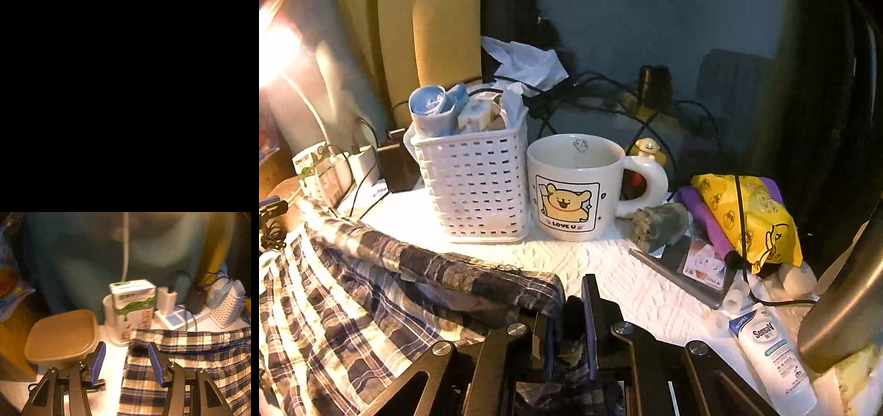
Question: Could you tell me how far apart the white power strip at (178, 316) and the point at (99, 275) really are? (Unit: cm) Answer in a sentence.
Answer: The white power strip at (178, 316) and the point at (99, 275) sit about 23.8 cm from each other.

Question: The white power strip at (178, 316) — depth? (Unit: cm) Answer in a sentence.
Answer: The white power strip at (178, 316) appears at a camera distance of 25.7 cm.

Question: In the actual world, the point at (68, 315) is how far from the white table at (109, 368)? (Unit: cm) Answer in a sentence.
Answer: distance from the point at (68, 315) to the white table at (109, 368) is roughly 14.9 cm

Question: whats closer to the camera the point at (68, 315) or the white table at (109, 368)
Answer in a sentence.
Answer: Of the point at (68, 315) and the white table at (109, 368), the one in front from the camera's view is the white table at (109, 368).

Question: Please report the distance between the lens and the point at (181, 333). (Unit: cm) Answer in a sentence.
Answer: The point at (181, 333) appears at a camera distance of 18.1 cm.

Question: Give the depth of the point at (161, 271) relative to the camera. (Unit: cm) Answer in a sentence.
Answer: Looking through the camera, the point at (161, 271) is about 25.2 cm away.

